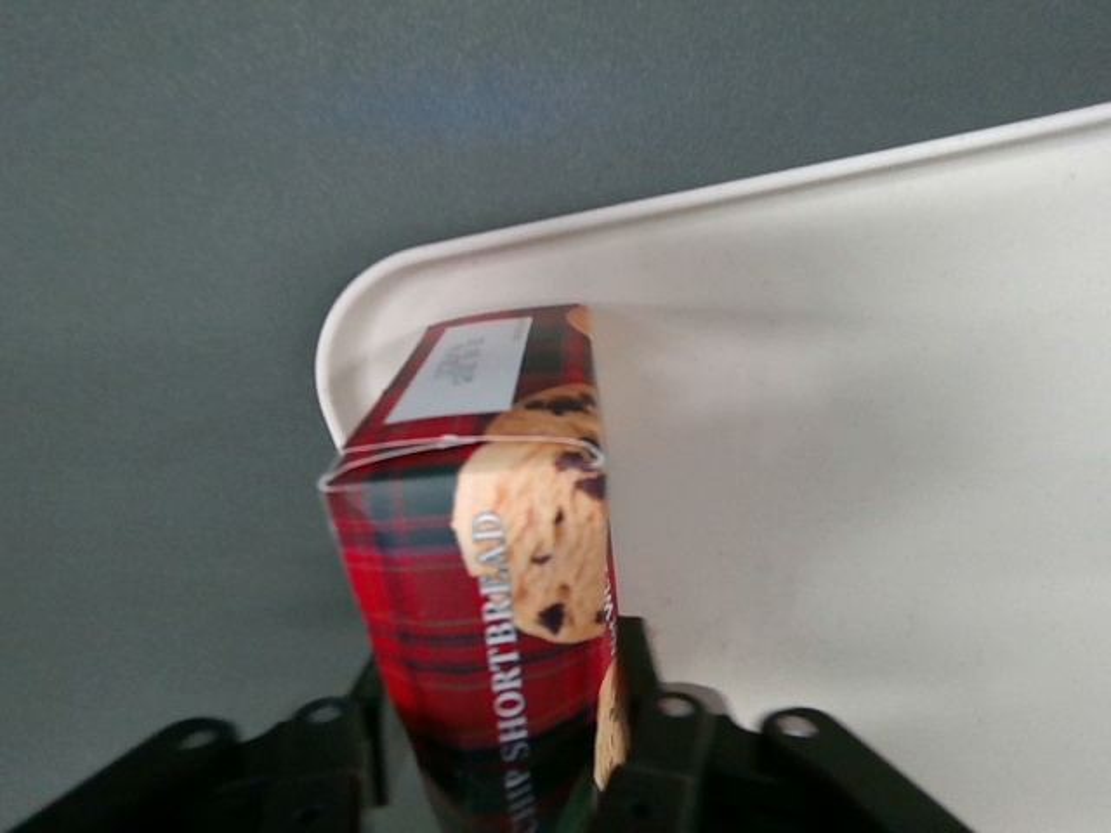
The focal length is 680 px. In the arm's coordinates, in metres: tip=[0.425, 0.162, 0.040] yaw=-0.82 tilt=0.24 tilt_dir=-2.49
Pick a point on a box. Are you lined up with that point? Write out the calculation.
Box: pixel (495, 554)
Going straight down, the gripper lands at: (510, 641)
Offset right in the picture ≈ 0.004 m
Offset up in the picture ≈ 0.057 m
Picture right, in the arm's axes = (cos(yaw), sin(yaw)) = (cos(-0.82), sin(-0.82)) = (0.682, -0.731)
Picture up, in the arm's axes = (-sin(yaw), cos(yaw)) = (0.731, 0.682)
Move = offset right × picture right + offset up × picture up = 0.004 × (0.682, -0.731) + 0.057 × (0.731, 0.682) = (0.044, 0.036) m
Target = tip + move = (0.425, 0.162) + (0.044, 0.036) = (0.469, 0.198) m
Length of the move = √(0.044² + 0.036²) = 0.057 m
Lined up (within 0.02 m)? 0.057 ≥ 0.02, so no
